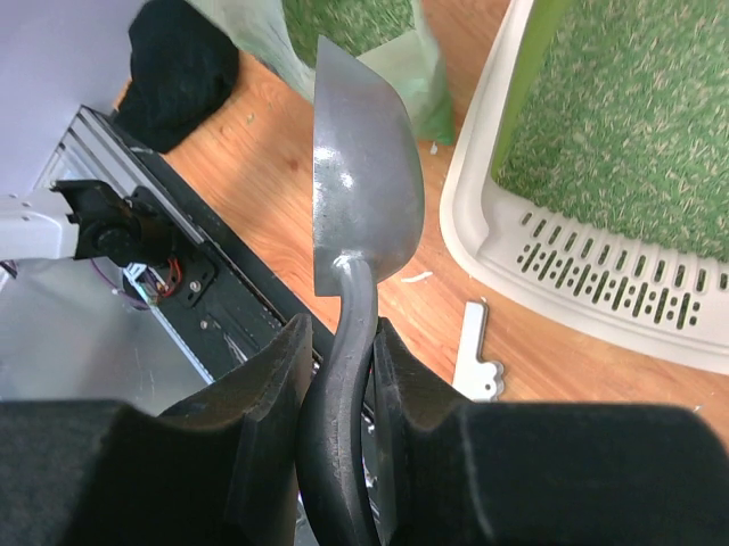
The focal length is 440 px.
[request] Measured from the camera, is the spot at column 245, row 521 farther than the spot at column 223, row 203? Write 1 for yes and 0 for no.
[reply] 0
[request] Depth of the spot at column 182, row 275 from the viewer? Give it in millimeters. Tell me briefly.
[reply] The spot at column 182, row 275 has a depth from the camera of 589mm.
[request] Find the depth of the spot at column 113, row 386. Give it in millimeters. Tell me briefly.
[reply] The distance from the camera to the spot at column 113, row 386 is 631mm.
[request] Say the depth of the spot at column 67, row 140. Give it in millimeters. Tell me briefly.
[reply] Seen from the camera, the spot at column 67, row 140 lies at a depth of 727mm.
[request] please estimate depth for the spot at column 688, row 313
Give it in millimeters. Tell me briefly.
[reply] Relative to the camera, the spot at column 688, row 313 sits at a depth of 291mm.
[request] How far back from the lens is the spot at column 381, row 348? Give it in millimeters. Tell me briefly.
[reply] The estimated depth of the spot at column 381, row 348 from the camera is 114mm.
